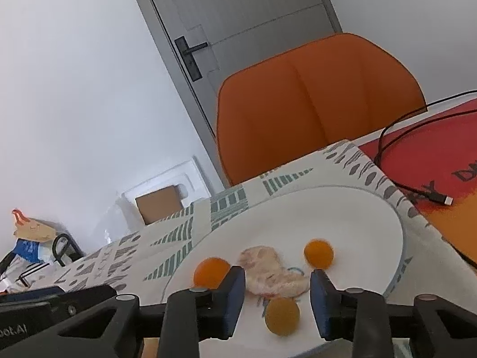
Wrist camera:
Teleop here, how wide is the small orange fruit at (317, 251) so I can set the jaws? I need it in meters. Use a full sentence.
Edge to edge, the small orange fruit at (317, 251) spans 0.027 metres.
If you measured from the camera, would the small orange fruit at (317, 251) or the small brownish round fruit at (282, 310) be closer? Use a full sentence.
Looking at the small orange fruit at (317, 251) and the small brownish round fruit at (282, 310), the camera sits closer to the small brownish round fruit.
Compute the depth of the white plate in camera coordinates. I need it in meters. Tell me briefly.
The depth at the white plate is 0.268 metres.
